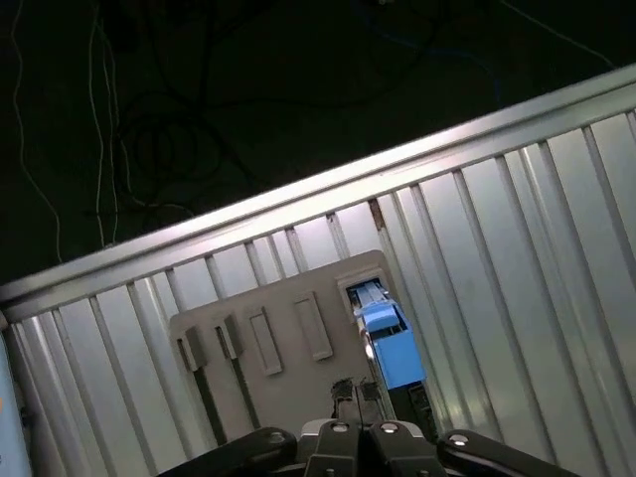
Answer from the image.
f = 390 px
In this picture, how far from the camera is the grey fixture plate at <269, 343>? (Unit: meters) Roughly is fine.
0.35 m
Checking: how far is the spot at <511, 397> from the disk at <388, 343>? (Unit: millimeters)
226 mm
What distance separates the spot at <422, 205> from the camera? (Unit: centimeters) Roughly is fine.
36 cm
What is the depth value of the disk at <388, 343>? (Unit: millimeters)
200 mm
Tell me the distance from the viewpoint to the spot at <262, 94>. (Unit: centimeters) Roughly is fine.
118 cm
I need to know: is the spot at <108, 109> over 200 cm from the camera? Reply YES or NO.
NO
